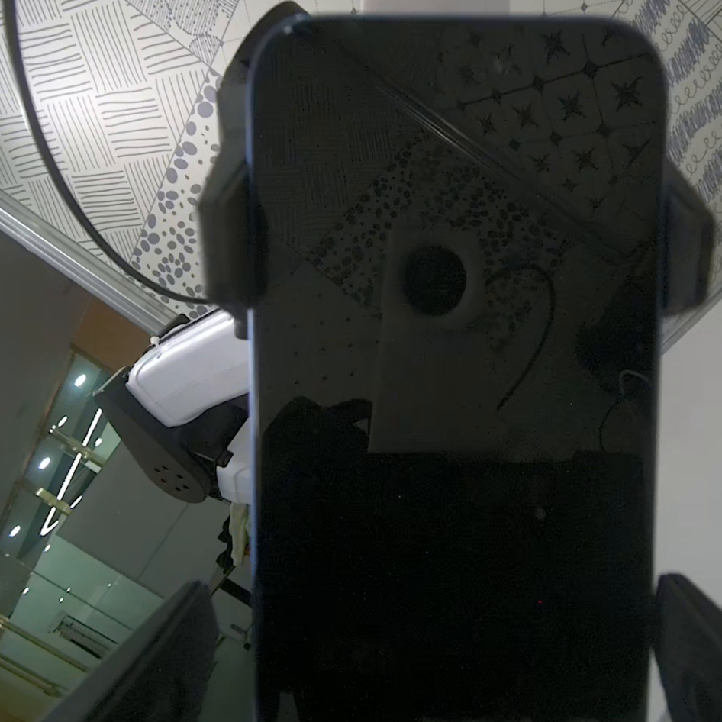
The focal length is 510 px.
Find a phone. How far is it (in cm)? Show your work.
Pixel: (462, 253)
Endpoints: (251, 399), (654, 399)
Size in pixels = 654 - 251 = 403 px
True size ~ 6.9 cm
Distance = focal length * true size / size in pixels = 510 * 6.9 / 403 = 8.7 cm
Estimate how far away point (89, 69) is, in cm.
63.3
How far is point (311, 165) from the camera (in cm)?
8.6
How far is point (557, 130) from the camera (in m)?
0.085
